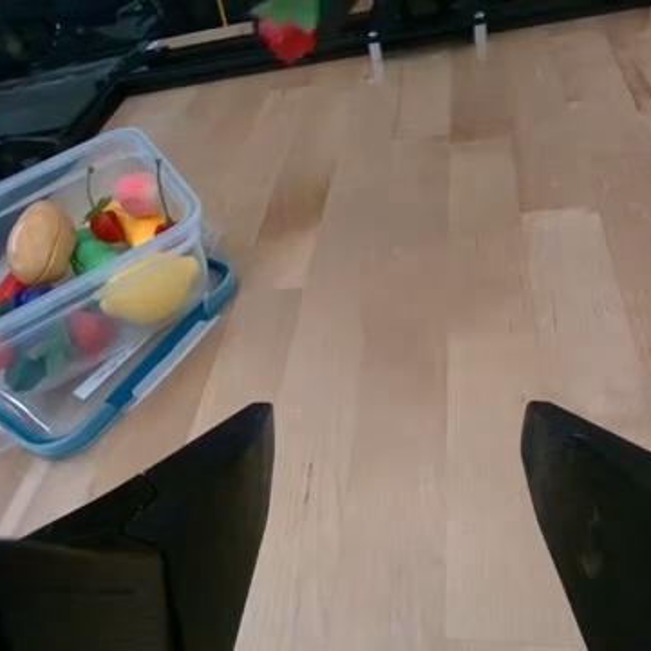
Question: Determine the 3D coordinates of the yellow lemon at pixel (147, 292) in the camera frame, defined as x right, y down, z forward, and express them in cm.
Answer: (-11.0, -2.3, 34.0)

